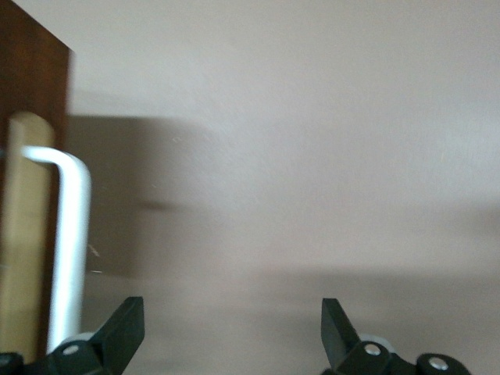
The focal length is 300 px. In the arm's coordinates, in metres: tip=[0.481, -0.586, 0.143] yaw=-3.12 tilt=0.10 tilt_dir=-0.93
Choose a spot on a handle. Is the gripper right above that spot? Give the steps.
Handle: pixel (66, 250)
Going straight down, the gripper lands at: (251, 249)
Error right in the image ≈ -0.101 m
Error up in the image ≈ 0.029 m
Image right, in the arm's axes = (cos(yaw), sin(yaw)) = (cos(-3.12), sin(-3.12)) = (-1.000, -0.022)
Image up, in the arm's axes = (-sin(yaw), cos(yaw)) = (0.022, -1.000)
Move = error right × image right + error up × image up = -0.101 × (-1.000, -0.022) + 0.029 × (0.022, -1.000) = (0.102, -0.027) m
Target = tip + move = (0.481, -0.586) + (0.102, -0.027) = (0.583, -0.613) m
Distance to move = √(0.102² + (-0.027)²) = 0.106 m
Lined up (within 0.02 m)? 0.106 ≥ 0.02, so no
